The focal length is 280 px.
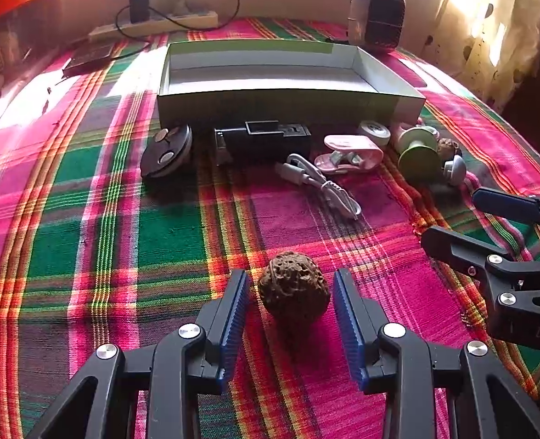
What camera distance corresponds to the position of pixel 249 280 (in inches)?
4.90

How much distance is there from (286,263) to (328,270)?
39 millimetres

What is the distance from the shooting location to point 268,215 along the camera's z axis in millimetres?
162

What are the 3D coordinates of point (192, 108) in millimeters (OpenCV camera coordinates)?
(-56, -78, 185)

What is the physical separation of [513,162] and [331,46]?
0.914 feet

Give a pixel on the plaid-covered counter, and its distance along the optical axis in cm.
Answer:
[83,213], 14.9 cm

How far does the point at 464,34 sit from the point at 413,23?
0.17 m

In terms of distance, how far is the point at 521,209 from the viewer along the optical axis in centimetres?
13.7

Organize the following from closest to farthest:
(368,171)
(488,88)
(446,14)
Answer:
(368,171)
(446,14)
(488,88)

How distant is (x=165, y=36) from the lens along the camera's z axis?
398mm

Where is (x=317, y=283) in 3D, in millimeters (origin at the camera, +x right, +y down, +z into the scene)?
(19, 26, 110)

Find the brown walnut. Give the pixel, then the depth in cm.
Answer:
(293, 294), 10.6 cm

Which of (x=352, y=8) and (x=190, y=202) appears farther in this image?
(x=352, y=8)

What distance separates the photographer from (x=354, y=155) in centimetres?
19.2

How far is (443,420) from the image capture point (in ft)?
0.29

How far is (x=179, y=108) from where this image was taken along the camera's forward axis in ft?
0.60

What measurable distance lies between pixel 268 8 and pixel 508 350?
732 millimetres

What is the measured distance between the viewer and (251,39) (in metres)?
0.28

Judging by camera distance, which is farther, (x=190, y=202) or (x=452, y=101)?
(x=452, y=101)
